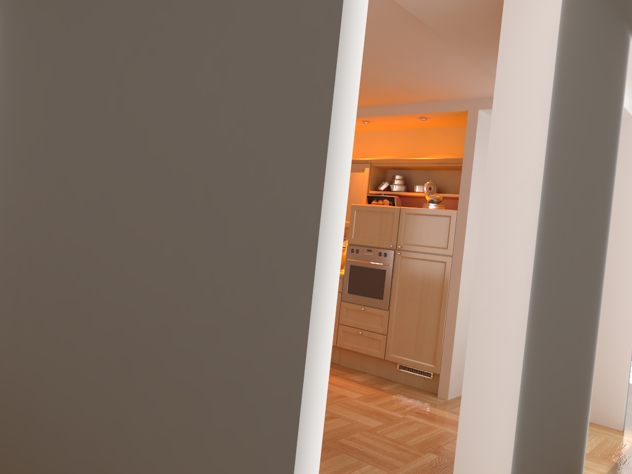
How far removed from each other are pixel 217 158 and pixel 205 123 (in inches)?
5.2

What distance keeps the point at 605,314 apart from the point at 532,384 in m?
2.71

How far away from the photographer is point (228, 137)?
1575 mm

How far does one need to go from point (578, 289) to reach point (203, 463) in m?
2.13

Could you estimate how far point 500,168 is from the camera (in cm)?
239

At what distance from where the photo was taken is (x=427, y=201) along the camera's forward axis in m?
5.36

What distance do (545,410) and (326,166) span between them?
1.90 meters

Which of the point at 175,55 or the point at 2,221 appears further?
the point at 2,221

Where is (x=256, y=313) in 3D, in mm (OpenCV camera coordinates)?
(-159, 203, 1458)

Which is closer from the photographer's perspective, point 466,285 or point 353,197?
point 466,285

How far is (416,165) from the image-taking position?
5.57 meters

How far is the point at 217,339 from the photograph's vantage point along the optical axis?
1552 mm

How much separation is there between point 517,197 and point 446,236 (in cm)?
269

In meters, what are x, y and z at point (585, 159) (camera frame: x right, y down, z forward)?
(1.34, -0.38, 2.72)

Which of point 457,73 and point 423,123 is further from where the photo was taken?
point 423,123

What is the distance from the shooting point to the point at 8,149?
260 centimetres

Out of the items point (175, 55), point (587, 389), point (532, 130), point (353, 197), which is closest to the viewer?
point (175, 55)

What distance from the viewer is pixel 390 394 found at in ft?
16.0

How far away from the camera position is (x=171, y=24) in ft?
5.88

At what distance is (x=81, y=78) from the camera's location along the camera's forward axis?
217 cm

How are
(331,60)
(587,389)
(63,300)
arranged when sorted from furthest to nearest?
1. (587,389)
2. (63,300)
3. (331,60)

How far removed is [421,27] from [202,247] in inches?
95.6

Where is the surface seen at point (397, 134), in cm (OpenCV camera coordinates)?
(90, -114, 610)
